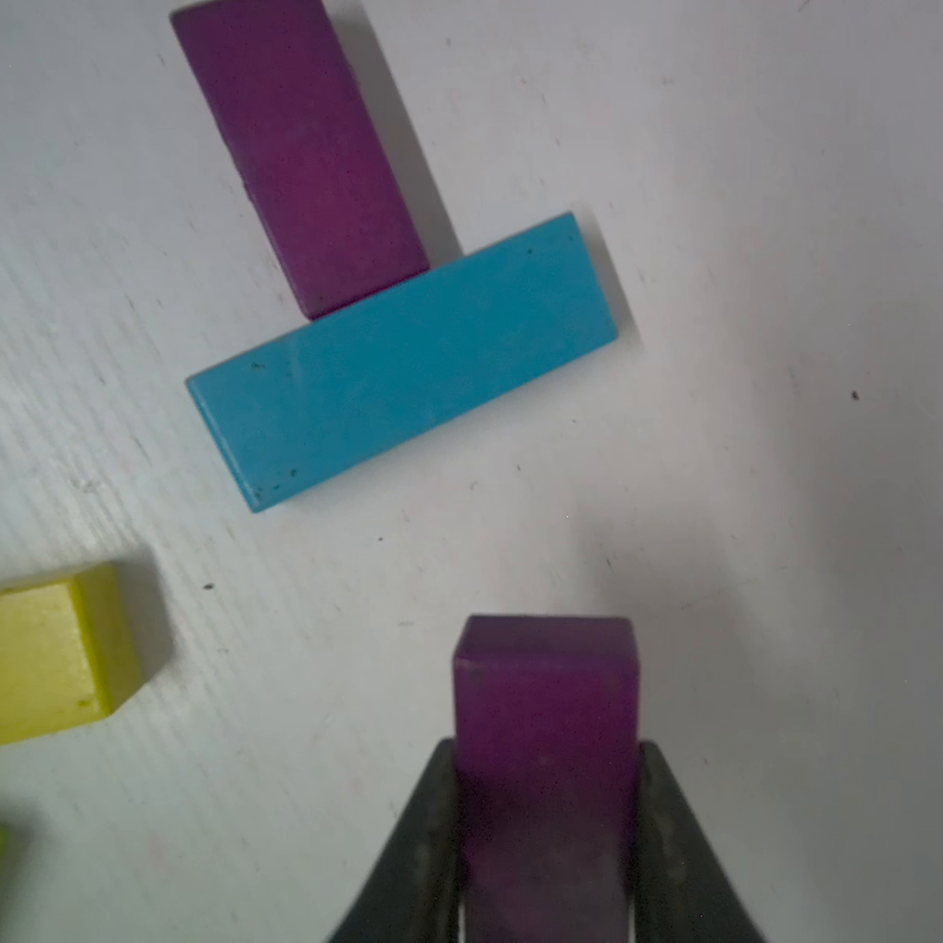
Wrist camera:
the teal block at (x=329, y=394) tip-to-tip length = 0.09 m
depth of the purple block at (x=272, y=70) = 0.11 m
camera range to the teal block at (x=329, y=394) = 0.11 m
